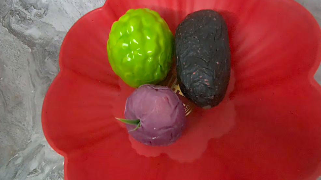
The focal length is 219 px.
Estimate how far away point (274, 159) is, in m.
0.16
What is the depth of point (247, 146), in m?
0.19
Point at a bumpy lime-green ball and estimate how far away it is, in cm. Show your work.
Location: (139, 46)
Edges: (106, 49), (174, 47)
Span in the image = √((174 - 106)² + (49 - 47)²) = 68 px
Real span ≈ 6.6 cm
Distance from the camera = focal length × real span / span in the image = 219 × 6.6 / 68 = 21.3 cm
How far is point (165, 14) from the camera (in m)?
0.26
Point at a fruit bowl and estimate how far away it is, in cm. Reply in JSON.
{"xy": [278, 76], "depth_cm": 18.7}
